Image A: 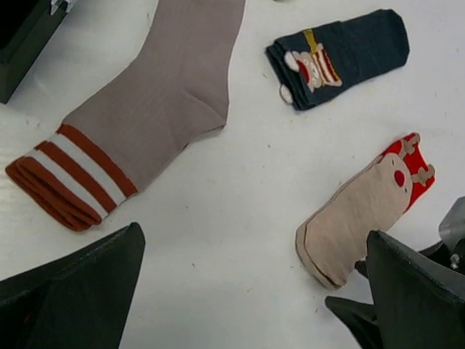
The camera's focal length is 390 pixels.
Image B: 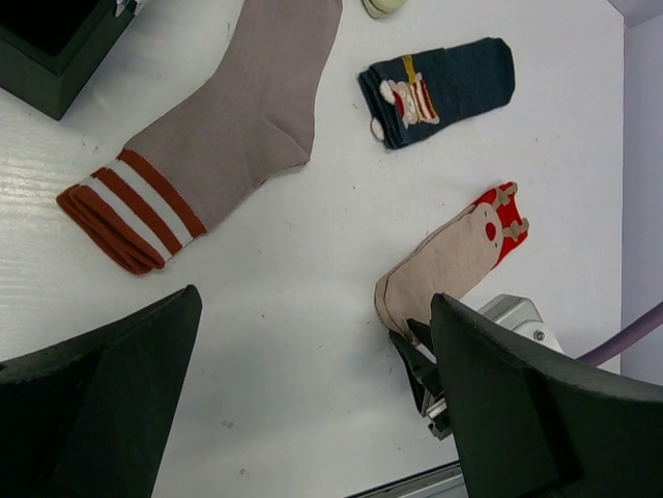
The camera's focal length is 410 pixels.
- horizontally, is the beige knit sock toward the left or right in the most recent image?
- right
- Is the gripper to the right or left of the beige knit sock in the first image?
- right
